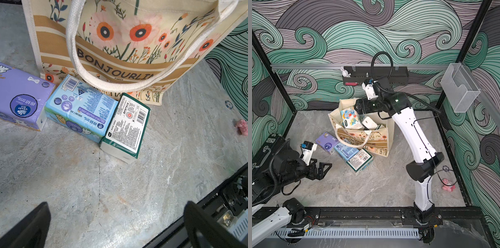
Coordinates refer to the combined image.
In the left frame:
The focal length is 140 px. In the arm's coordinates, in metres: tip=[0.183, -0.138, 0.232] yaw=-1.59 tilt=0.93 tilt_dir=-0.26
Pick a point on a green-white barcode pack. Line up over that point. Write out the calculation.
Green-white barcode pack: at (127, 126)
Spot straight below the gripper: (83, 197)
Error right in the image: about 0.080 m
Error up in the image: about 0.139 m
Image right, in the arm's axes = (cos(yaw), sin(yaw)) = (cos(-1.59), sin(-1.59)) = (-0.019, -1.000)
Image up, in the arm's axes = (-sin(yaw), cos(yaw)) = (1.000, -0.019)
Move = error right * image right + error up * image up = 0.080 * (-0.019, -1.000) + 0.139 * (1.000, -0.019) = (0.137, -0.083) m
Goal = tip + move = (0.183, -0.138) + (0.137, -0.083) = (0.320, -0.221) m
Length of the move = sqrt(0.137^2 + (-0.083)^2) = 0.160 m
Lined up to begin with (within 0.02 m)? 0.160 >= 0.02, so no
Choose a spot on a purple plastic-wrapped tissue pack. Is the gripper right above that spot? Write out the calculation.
Purple plastic-wrapped tissue pack: at (5, 96)
Spot straight below the gripper: (83, 197)
Error right in the image: about -0.170 m
Error up in the image: about 0.167 m
Image right, in the arm's axes = (cos(yaw), sin(yaw)) = (cos(-1.59), sin(-1.59)) = (-0.019, -1.000)
Image up, in the arm's axes = (-sin(yaw), cos(yaw)) = (1.000, -0.019)
Move = error right * image right + error up * image up = -0.170 * (-0.019, -1.000) + 0.167 * (1.000, -0.019) = (0.170, 0.167) m
Goal = tip + move = (0.183, -0.138) + (0.170, 0.167) = (0.353, 0.029) m
Length of the move = sqrt(0.170^2 + 0.167^2) = 0.238 m
Lined up (within 0.02 m)? 0.238 >= 0.02, so no
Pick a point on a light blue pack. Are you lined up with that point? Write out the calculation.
Light blue pack: at (80, 109)
Spot straight below the gripper: (83, 197)
Error right in the image: about -0.029 m
Error up in the image: about 0.163 m
Image right, in the arm's axes = (cos(yaw), sin(yaw)) = (cos(-1.59), sin(-1.59)) = (-0.019, -1.000)
Image up, in the arm's axes = (-sin(yaw), cos(yaw)) = (1.000, -0.019)
Move = error right * image right + error up * image up = -0.029 * (-0.019, -1.000) + 0.163 * (1.000, -0.019) = (0.164, 0.026) m
Goal = tip + move = (0.183, -0.138) + (0.164, 0.026) = (0.347, -0.112) m
Length of the move = sqrt(0.164^2 + 0.026^2) = 0.166 m
Lined up (within 0.02 m)? 0.166 >= 0.02, so no
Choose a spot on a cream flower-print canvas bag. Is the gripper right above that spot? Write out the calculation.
Cream flower-print canvas bag: at (135, 43)
Spot straight below the gripper: (83, 197)
Error right in the image: about 0.045 m
Error up in the image: about 0.219 m
Image right, in the arm's axes = (cos(yaw), sin(yaw)) = (cos(-1.59), sin(-1.59)) = (-0.019, -1.000)
Image up, in the arm's axes = (-sin(yaw), cos(yaw)) = (1.000, -0.019)
Move = error right * image right + error up * image up = 0.045 * (-0.019, -1.000) + 0.219 * (1.000, -0.019) = (0.218, -0.049) m
Goal = tip + move = (0.183, -0.138) + (0.218, -0.049) = (0.401, -0.187) m
Length of the move = sqrt(0.218^2 + (-0.049)^2) = 0.223 m
Lined up (within 0.02 m)? 0.223 >= 0.02, so no
